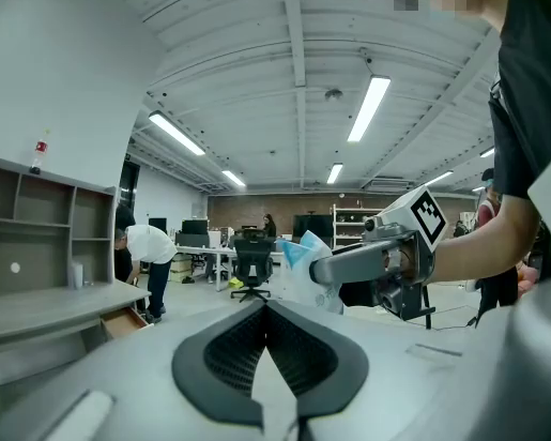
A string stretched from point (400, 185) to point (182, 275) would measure 21 ft.
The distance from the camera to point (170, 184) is 14 ft.
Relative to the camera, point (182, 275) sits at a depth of 10 ft.
